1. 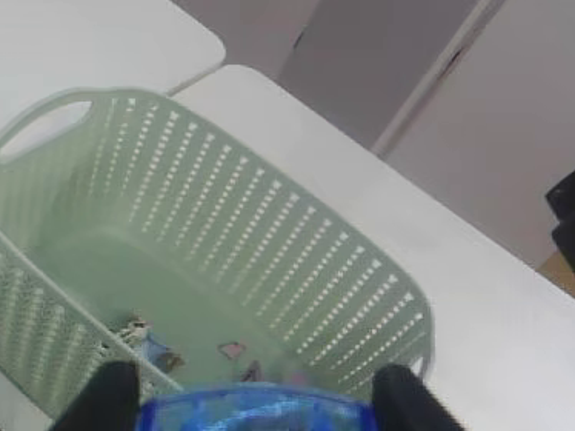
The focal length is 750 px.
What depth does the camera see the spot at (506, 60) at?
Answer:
1.34 metres
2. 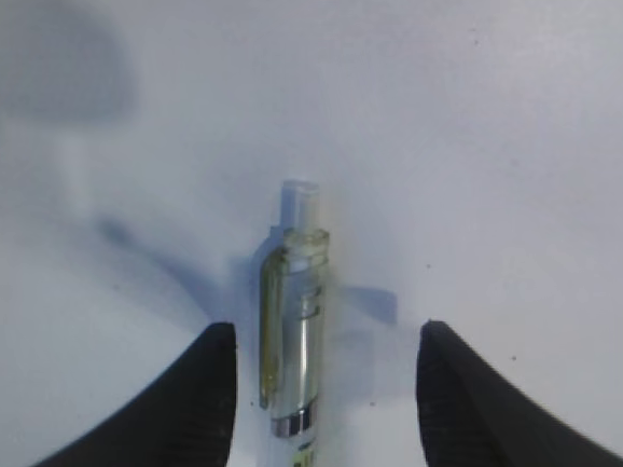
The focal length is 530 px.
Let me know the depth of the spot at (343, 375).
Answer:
0.14 metres
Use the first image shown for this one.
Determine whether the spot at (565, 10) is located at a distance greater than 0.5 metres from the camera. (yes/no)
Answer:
yes
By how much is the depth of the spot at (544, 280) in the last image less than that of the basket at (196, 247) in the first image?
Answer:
0.31 metres
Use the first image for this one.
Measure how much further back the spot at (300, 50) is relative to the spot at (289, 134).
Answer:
1.12 metres
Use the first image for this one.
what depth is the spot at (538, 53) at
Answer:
1.32 metres
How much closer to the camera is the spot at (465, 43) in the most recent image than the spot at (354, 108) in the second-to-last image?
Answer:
1.45 metres
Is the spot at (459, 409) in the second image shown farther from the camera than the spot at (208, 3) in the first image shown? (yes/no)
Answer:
no
